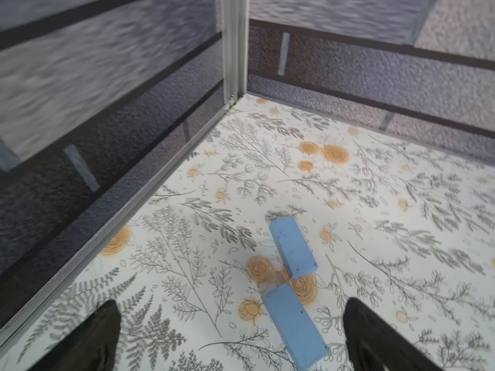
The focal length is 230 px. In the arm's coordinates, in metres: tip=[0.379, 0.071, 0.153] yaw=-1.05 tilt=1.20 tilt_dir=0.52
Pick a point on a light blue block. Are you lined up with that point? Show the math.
Light blue block: pixel (298, 332)
Going straight down, the gripper lands at: (229, 356)
Gap right in the picture ≈ 0.060 m
Gap up in the picture ≈ 0.015 m
Picture right, in the arm's axes = (cos(yaw), sin(yaw)) = (cos(-1.05), sin(-1.05)) = (0.498, -0.867)
Picture up, in the arm's axes = (-sin(yaw), cos(yaw)) = (0.867, 0.498)
Move = gap right × picture right + gap up × picture up = 0.060 × (0.498, -0.867) + 0.015 × (0.867, 0.498) = (0.043, -0.045) m
New position = tip + move = (0.379, 0.071) + (0.043, -0.045) = (0.422, 0.026) m
Length of the move = √(0.043² + (-0.045)²) = 0.062 m
Lined up (within 0.02 m)? 0.062 ≥ 0.02, so no
